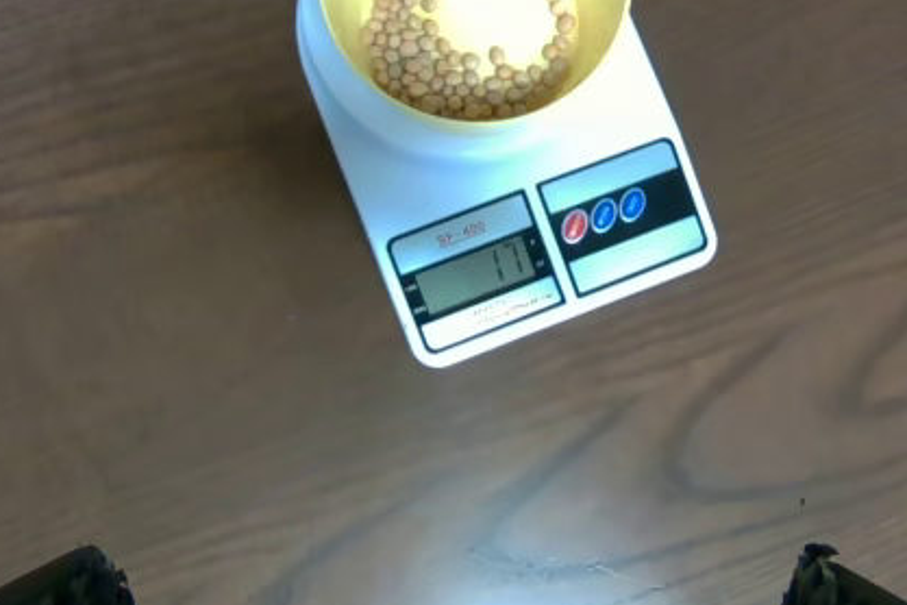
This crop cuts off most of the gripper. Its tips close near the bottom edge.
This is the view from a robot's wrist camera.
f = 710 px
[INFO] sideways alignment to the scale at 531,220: right by 3.2 cm
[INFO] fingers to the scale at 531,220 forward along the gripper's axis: 24.4 cm
